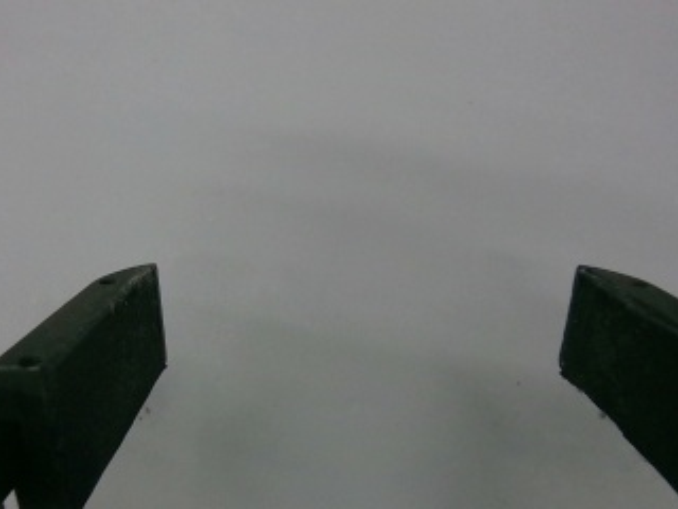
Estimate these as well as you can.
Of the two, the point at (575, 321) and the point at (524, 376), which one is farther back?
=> I'd go with the point at (524, 376).
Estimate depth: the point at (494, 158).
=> Approximately 15.8 centimeters.
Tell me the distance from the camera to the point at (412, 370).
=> It's about 11.9 centimeters away.
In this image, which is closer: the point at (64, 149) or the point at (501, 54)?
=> The point at (64, 149) is nearer.
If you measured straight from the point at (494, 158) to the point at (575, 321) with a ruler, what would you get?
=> roughly 8.1 centimeters
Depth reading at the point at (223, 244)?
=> Approximately 13.5 centimeters.
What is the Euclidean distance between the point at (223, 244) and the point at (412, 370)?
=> They're about 6.4 centimeters apart.
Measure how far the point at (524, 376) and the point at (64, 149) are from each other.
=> Just about 15.7 centimeters.
